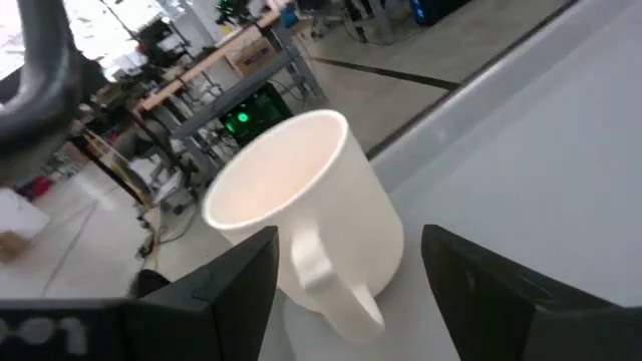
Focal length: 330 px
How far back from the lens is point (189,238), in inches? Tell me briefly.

The camera sees point (189,238) at a depth of 93.1 inches.

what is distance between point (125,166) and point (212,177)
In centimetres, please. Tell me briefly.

The distance separating point (125,166) and point (212,177) is roughly 85.4 centimetres.

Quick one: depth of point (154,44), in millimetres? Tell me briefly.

The camera is separated from point (154,44) by 2933 millimetres.

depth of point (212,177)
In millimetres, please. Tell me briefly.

Along the camera's viewing axis, point (212,177) is 2903 millimetres out.

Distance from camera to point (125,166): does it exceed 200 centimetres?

yes

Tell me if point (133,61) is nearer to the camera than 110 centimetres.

no

